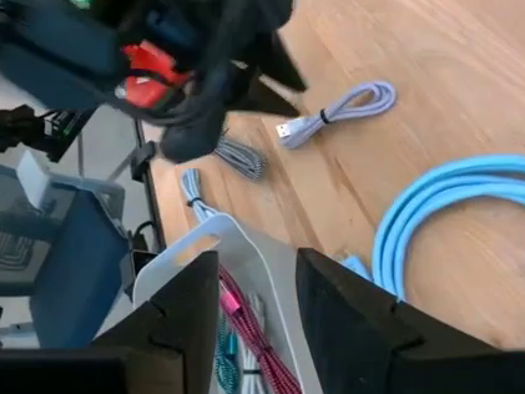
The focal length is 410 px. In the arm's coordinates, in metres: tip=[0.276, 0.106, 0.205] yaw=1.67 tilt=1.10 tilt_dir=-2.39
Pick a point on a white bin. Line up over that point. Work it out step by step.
White bin: at (266, 261)
Spot straight below the gripper: (507, 325)
Offset right in the image ≈ -0.124 m
Offset up in the image ≈ 0.053 m
Image right, in the arm's axes = (cos(yaw), sin(yaw)) = (cos(1.67), sin(1.67)) = (-0.099, 0.995)
Image up, in the arm's axes = (-sin(yaw), cos(yaw)) = (-0.995, -0.099)
Move = offset right · image right + offset up · image up = -0.124 · (-0.099, 0.995) + 0.053 · (-0.995, -0.099) = (-0.040, -0.129) m
Goal = tip + move = (0.276, 0.106) + (-0.040, -0.129) = (0.236, -0.023) m
Distance to move = √((-0.040)² + (-0.129)²) = 0.135 m
Lined up to begin with (within 0.02 m)? 0.135 ≥ 0.02, so no
